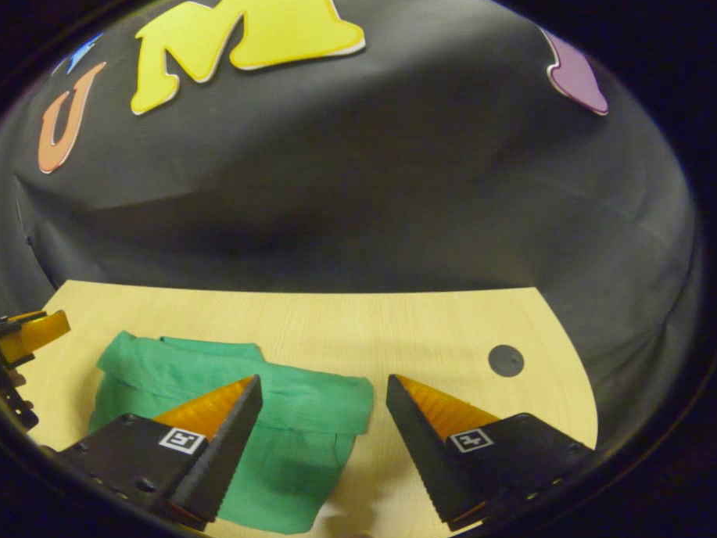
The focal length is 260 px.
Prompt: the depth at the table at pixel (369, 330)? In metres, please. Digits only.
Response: 0.312

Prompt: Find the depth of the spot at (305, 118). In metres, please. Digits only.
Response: 0.219

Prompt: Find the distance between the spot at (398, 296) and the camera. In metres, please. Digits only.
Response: 0.367

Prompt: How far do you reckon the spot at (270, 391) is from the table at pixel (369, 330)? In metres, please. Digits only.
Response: 0.148

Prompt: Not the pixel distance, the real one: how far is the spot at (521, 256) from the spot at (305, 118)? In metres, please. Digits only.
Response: 0.370

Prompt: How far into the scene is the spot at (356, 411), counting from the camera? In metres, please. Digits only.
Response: 0.213

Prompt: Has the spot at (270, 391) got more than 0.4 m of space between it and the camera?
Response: no

